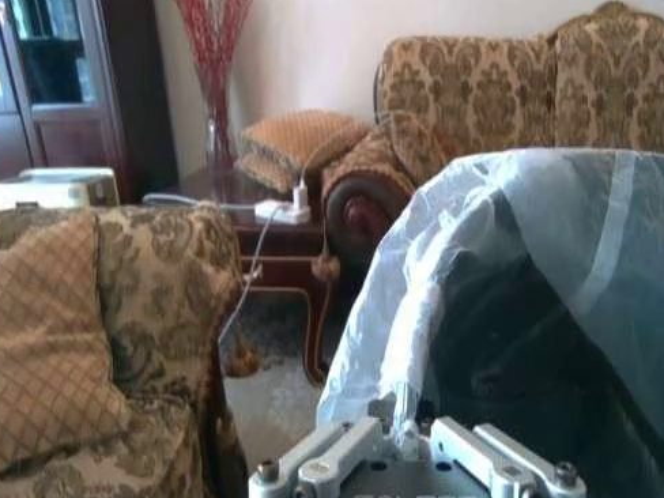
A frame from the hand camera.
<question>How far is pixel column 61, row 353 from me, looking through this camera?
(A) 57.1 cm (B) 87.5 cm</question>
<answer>(B)</answer>
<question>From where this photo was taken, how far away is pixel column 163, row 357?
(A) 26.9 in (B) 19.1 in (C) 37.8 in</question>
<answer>(C)</answer>
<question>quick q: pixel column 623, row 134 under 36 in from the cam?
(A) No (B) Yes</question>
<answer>(A)</answer>
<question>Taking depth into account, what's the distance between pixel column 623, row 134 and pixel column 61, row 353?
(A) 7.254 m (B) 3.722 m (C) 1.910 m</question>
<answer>(C)</answer>
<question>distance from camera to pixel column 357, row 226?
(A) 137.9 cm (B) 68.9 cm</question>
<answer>(A)</answer>
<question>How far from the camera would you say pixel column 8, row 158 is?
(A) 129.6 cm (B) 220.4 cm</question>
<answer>(B)</answer>
